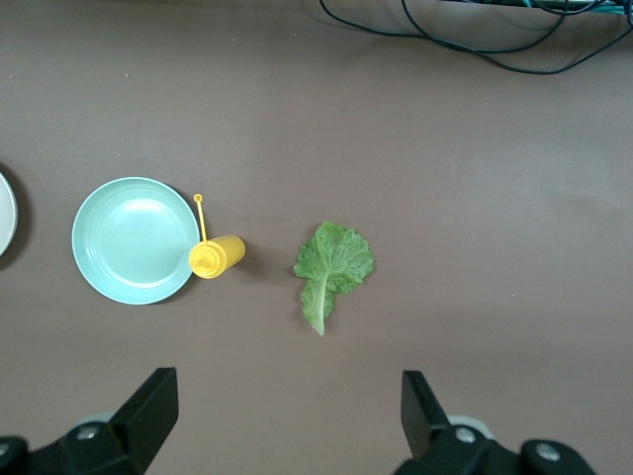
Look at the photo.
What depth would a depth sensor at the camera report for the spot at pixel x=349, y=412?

633 millimeters

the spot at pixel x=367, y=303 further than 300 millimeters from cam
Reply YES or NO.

YES

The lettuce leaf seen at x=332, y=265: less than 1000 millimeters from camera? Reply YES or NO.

YES

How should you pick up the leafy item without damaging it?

Gently, with a light grip

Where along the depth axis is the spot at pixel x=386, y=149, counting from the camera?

607 millimeters

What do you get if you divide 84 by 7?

12

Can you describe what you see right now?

I see a brownish-grey surface holding a turquoise plate, a small yellow squeeze bottle, a green leaf and part of a white round object, with dark cables at the top and black gripper fingers at the bottom.

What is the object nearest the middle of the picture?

It is a green lettuce leaf.

